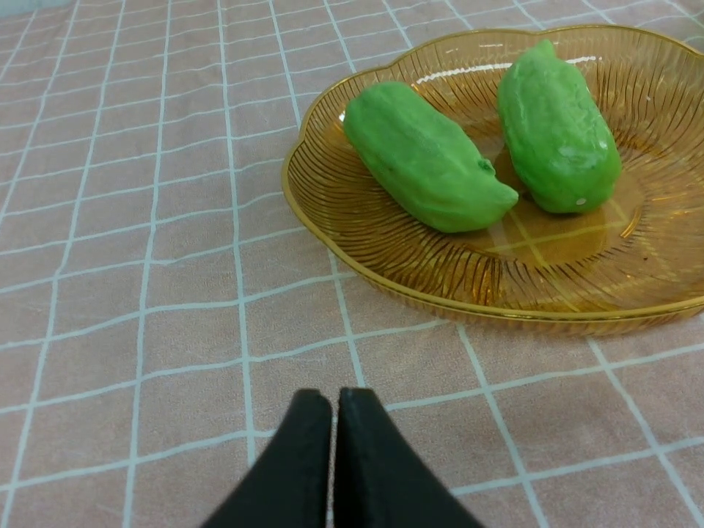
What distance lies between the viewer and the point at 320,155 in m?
0.358

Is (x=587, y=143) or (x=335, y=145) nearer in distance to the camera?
(x=587, y=143)

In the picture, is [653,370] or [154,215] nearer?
[653,370]

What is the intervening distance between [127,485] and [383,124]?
20.1cm

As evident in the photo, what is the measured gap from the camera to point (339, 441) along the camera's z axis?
4.08 inches

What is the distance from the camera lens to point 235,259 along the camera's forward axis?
1.092 feet

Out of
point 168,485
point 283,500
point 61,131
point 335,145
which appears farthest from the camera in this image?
point 61,131

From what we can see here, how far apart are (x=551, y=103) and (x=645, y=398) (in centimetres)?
14.3

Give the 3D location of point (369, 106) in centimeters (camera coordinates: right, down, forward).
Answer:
(0.9, -8.0, 33.9)

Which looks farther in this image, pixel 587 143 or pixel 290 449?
pixel 587 143

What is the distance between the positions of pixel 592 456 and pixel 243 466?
123 mm

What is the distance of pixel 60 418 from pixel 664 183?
0.978 feet

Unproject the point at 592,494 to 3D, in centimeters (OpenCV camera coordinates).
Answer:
(7.8, 7.5, 22.1)

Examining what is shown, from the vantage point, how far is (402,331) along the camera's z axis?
281mm

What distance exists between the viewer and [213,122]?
0.445 metres

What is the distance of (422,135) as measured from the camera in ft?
1.026

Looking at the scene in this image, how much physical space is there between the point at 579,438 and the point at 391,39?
0.358 m

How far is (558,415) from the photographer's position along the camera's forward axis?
9.60 inches

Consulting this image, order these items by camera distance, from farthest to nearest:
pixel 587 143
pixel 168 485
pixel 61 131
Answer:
pixel 61 131 → pixel 587 143 → pixel 168 485

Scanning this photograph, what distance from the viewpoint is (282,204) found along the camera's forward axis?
1.185 feet

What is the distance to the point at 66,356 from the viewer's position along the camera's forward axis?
0.296 metres

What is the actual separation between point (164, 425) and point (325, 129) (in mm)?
187

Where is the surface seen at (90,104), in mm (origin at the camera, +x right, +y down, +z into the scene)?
(-197, -120, 493)
